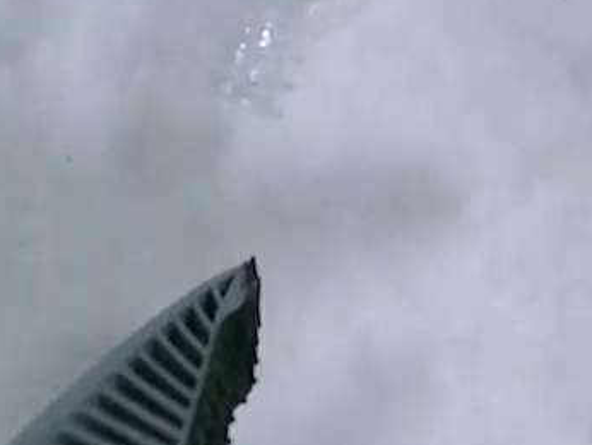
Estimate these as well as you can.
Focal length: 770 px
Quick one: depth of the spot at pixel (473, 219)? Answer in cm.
approx. 16.3 centimetres

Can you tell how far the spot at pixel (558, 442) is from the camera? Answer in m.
approx. 0.159 metres

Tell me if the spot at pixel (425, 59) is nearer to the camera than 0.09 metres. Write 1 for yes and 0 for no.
0

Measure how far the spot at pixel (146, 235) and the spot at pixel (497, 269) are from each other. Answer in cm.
approx. 7.5 centimetres

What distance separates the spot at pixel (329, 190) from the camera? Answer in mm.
approx. 165 millimetres

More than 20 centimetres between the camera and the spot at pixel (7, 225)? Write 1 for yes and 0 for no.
0

